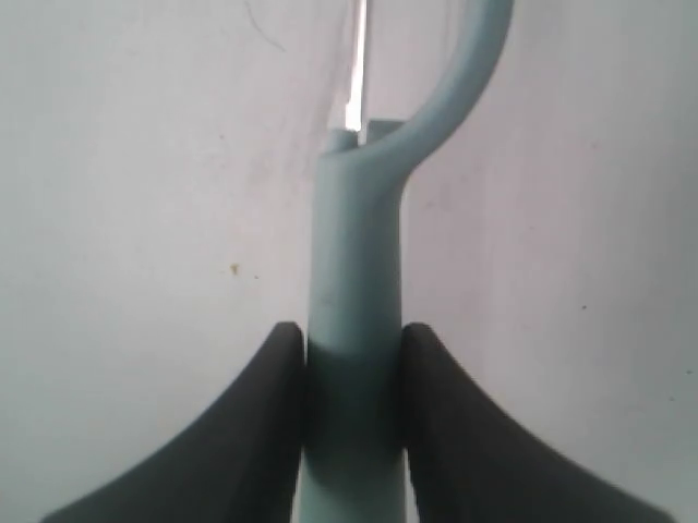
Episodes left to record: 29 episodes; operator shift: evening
- So how far away from us is the point at column 351, row 274 in this picture in mm? Roughly is fine.
- 111 millimetres.
- What is the distance between the camera and point column 152, row 391 in mm? Roughly is fine.
- 165 millimetres.
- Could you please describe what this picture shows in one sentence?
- A dark two-fingered gripper is at a grey-green handle with a curved arm and a thin shiny metal rod, seen against a pale, speckled surface.
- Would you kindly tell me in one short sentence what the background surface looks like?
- It is a plain, pale whitish surface with a few small dark specks.
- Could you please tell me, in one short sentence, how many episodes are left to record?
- There are 29 episodes left to record.
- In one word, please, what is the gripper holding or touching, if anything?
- Handle
